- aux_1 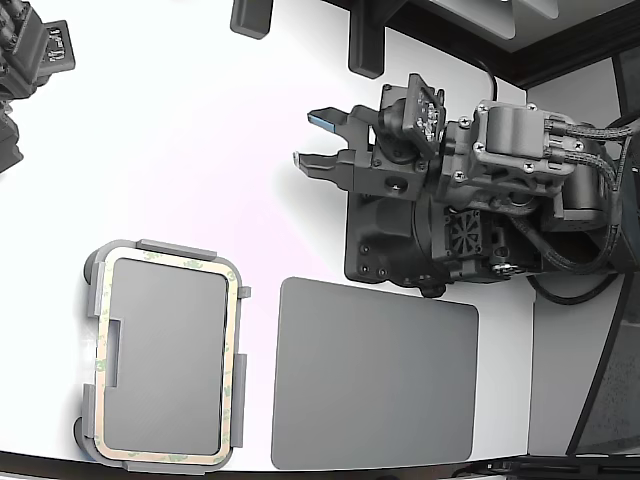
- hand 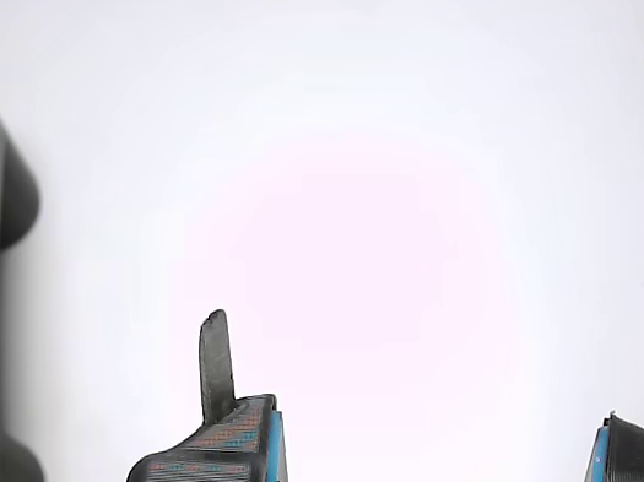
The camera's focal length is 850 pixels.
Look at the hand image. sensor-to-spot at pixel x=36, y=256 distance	309 millimetres
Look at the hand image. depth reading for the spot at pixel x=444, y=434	272 millimetres
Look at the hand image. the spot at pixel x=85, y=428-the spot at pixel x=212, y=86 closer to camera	the spot at pixel x=85, y=428
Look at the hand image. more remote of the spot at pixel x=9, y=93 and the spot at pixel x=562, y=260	the spot at pixel x=9, y=93
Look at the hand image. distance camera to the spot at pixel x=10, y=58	354 millimetres
